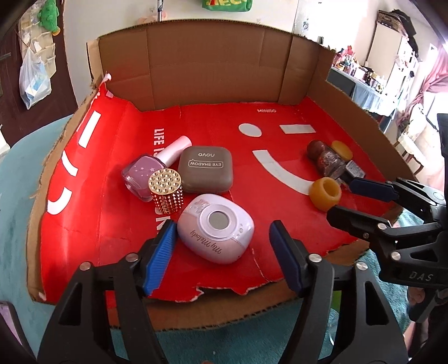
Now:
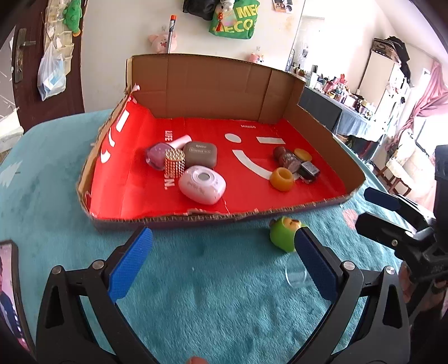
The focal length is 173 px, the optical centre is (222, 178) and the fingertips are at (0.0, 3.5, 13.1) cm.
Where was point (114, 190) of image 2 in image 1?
[80, 255]
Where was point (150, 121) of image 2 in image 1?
[132, 119]
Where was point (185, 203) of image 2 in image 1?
[191, 260]
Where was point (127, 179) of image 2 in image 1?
[99, 228]
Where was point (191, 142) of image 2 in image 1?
[192, 149]
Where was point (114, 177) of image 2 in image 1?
[77, 231]
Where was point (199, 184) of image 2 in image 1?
[211, 237]
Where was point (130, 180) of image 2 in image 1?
[103, 228]
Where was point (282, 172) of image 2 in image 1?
[326, 184]
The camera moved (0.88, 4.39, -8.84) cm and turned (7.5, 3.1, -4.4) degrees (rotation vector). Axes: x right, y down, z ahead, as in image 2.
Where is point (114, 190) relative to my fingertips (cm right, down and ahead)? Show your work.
In image 1: (80, 255)
Lens distortion: too large to triangulate
Estimated depth ≈ 16.1 cm
Right of the camera ≈ -11.7 cm
Down from the camera ≈ 1.3 cm
Offset = (right, down, depth) − fingertips = (-11.7, 1.3, 16.1) − (0.0, 3.5, 13.1) = (-11.7, -2.2, 3.0) cm
Between the fingers? no
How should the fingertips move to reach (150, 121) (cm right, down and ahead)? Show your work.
In image 1: (132, 119)
Lens distortion: large, but it has little effect on this depth
Without the rotation = (132, 119) rotated by (-7.5, -3.1, 4.4) degrees = (127, 135)
Parallax in x = 127 − 150 = -23 px
Pixels from centre = 127 − 222 = -95 px
Depth = (focal length × move right − pixels from centre × move ahead) / parallax = (173 × 0.88 − (-95) × (-8.84)) / (-23) = (152.24 − 839.8) / (-23) = -687.56 / (-23) = 29.9 cm
Right of the camera ≈ -13.8 cm
Down from the camera ≈ -10.9 cm
Offset = (right, down, depth) − fingertips = (-13.8, -10.9, 29.9) − (0.0, 3.5, 13.1) = (-13.8, -14.4, 16.8) cm
Between the fingers? no
